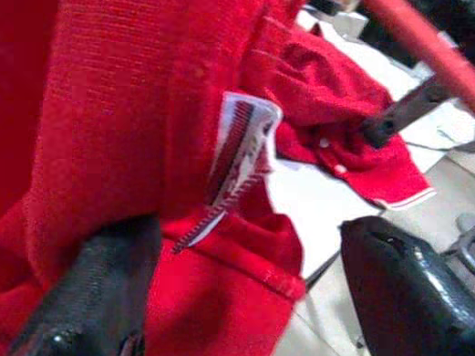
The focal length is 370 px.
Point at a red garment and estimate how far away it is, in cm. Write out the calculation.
Position in the image: (325, 95)
Opposite edges: (332, 173), (378, 84)
Apparent span = √((378 − 332)² + (173 − 84)²) = 100 px
Real span ≈ 10.3 cm
Depth = focal length × real span / apparent span = 370 × 10.3 / 100 = 38.1 cm
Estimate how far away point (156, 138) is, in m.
0.074
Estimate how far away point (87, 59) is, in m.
0.069
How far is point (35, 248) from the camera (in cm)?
8.5
